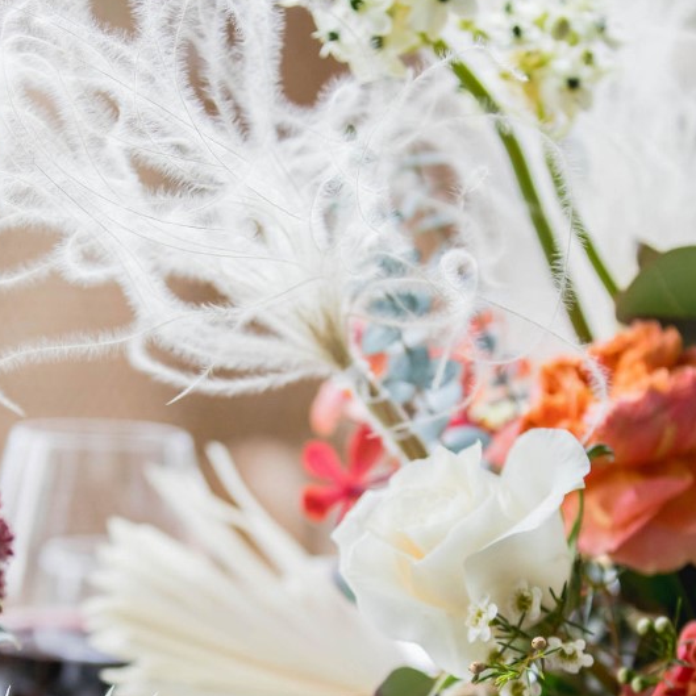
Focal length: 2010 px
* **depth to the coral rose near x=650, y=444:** 59.0 centimetres
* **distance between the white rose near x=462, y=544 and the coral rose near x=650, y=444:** 10.1 centimetres
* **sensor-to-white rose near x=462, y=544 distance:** 51.4 centimetres
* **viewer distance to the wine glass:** 91.0 centimetres
